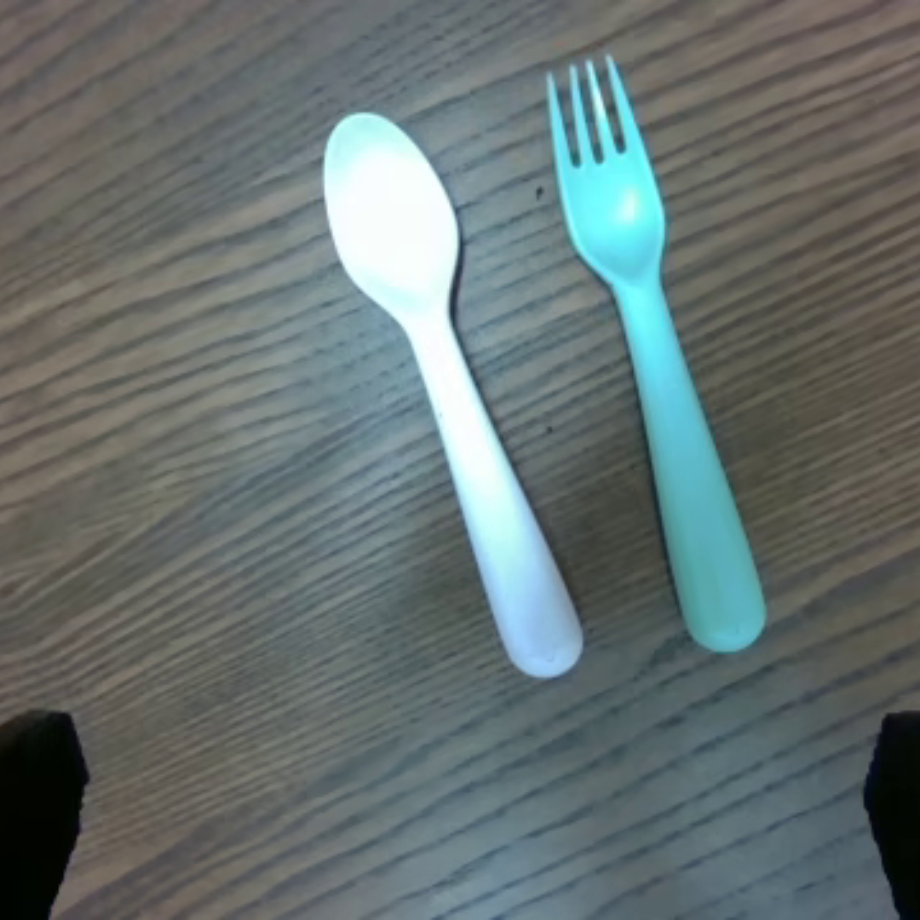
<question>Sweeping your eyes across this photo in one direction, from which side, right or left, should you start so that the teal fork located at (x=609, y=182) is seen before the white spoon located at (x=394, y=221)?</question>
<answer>right</answer>
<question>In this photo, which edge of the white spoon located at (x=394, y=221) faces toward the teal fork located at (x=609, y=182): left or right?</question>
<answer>right</answer>
